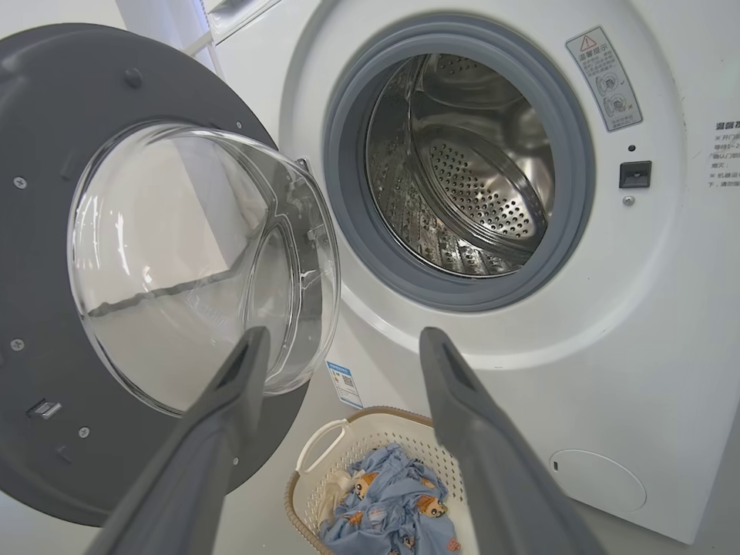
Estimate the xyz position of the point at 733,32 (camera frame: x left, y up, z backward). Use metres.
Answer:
(-0.217, 0.146, -0.233)

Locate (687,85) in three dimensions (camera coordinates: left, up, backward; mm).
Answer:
(-207, 126, -258)

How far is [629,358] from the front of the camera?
0.371 meters

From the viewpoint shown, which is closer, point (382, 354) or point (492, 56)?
point (492, 56)

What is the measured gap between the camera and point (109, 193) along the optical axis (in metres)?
0.243

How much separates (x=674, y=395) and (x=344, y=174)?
0.420m

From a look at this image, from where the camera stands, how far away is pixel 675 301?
325mm

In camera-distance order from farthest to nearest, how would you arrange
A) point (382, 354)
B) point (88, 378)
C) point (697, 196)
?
point (382, 354)
point (697, 196)
point (88, 378)

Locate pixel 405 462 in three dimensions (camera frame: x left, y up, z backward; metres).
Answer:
(-0.048, -0.263, -0.546)

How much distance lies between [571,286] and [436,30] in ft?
0.895

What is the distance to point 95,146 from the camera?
0.795 ft

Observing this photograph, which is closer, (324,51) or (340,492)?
(324,51)

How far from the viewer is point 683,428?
371 mm

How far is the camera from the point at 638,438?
40.6cm

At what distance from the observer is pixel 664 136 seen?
0.291m

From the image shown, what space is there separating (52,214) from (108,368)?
0.353ft

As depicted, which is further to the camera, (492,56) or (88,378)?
(492,56)

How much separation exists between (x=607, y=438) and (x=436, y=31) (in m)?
0.448

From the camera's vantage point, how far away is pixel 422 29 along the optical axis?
0.347m

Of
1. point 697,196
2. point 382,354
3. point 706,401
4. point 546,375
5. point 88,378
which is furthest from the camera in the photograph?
point 382,354

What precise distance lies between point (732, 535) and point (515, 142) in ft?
1.879

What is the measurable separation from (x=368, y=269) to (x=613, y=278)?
29.3 centimetres

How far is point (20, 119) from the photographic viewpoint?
0.205m
